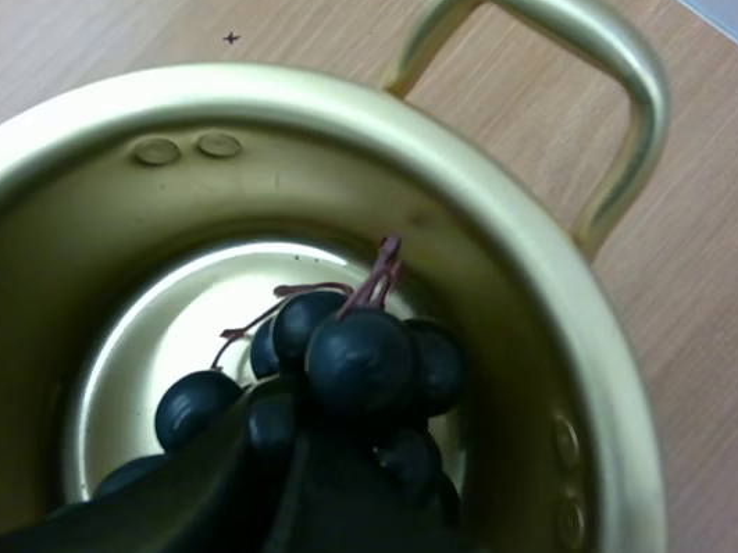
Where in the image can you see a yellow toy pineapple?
No yellow toy pineapple in this image
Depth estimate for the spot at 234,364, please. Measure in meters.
0.165
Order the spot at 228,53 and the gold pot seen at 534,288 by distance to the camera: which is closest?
gold pot seen at 534,288
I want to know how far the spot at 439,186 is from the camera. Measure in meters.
0.104
